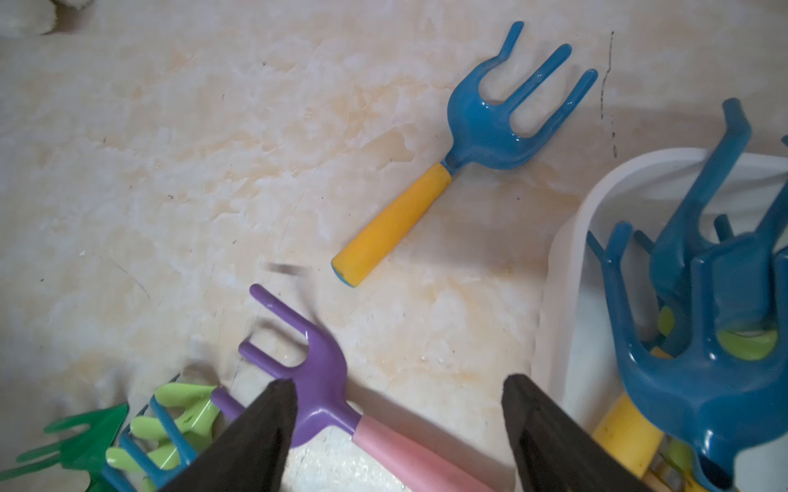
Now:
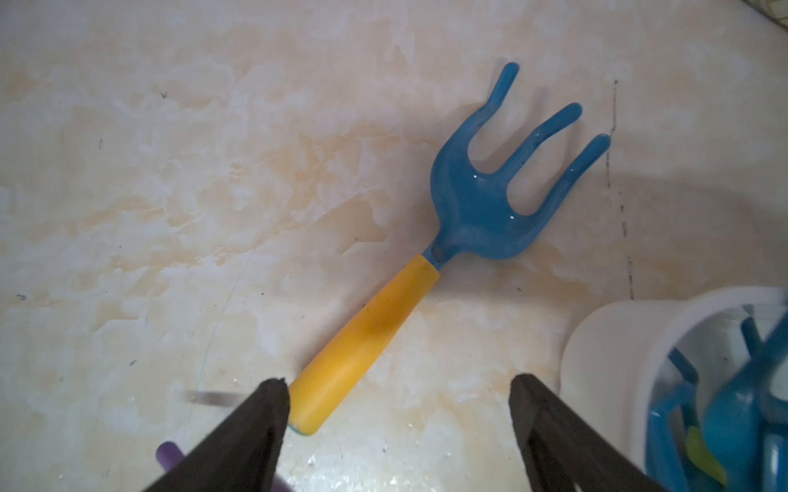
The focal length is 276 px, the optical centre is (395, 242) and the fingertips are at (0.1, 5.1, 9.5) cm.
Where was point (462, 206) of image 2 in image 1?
[471, 128]
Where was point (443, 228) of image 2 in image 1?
[456, 144]
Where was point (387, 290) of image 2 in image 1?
[410, 189]
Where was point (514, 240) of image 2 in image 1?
[514, 156]
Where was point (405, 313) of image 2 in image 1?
[424, 207]
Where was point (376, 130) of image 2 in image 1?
[410, 80]
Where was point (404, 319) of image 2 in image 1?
[423, 212]
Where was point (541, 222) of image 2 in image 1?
[538, 144]
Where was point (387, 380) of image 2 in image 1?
[408, 263]
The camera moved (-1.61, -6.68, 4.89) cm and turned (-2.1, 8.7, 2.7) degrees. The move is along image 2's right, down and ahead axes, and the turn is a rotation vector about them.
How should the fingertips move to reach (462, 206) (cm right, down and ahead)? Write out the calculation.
Match in image 1: (471, 128)
Lens distortion: small, but non-square pixels can throw off triangulation
Estimated depth ≈ 15.3 cm
Right of the camera = (x - centre x) × depth / focal length = (462 - 395) × 15.3 / 276 = 3.7 cm
Down from the camera = (y - centre y) × depth / focal length = (206 - 242) × 15.3 / 276 = -2.0 cm
From the fingertips = (right, down, depth) - fingertips = (3.7, -2.0, 15.3) - (0.1, 5.1, 9.5) = (3.6, -7.1, 5.8) cm
Between the fingers? no
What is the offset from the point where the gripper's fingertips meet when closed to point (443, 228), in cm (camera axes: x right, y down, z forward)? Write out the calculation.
Match in image 1: (456, 144)
Lens distortion: small, but non-square pixels can throw off triangulation
Estimated depth ≈ 15.2 cm
Right of the camera = (x - centre x) × depth / focal length = (443 - 395) × 15.2 / 276 = 2.6 cm
Down from the camera = (y - centre y) × depth / focal length = (228 - 242) × 15.2 / 276 = -0.8 cm
From the fingertips = (right, down, depth) - fingertips = (2.6, -0.8, 15.2) - (0.1, 5.1, 9.5) = (2.5, -5.9, 5.7) cm
Between the fingers? no
